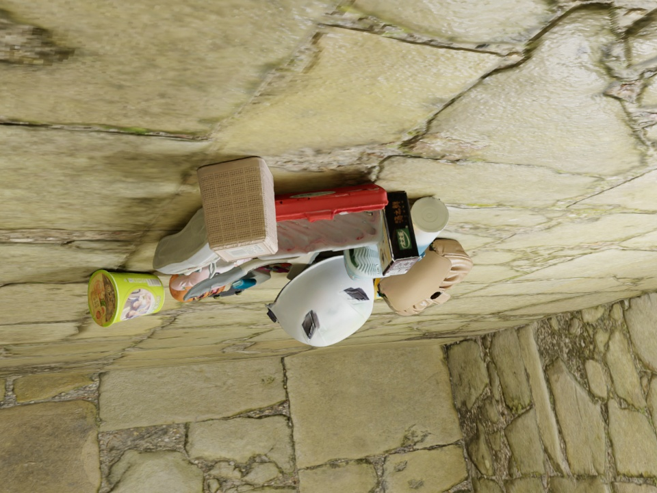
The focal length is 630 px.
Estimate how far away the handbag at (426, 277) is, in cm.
135.9
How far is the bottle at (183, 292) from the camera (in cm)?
132.1
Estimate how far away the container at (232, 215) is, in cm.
82.7
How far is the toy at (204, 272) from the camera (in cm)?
119.0
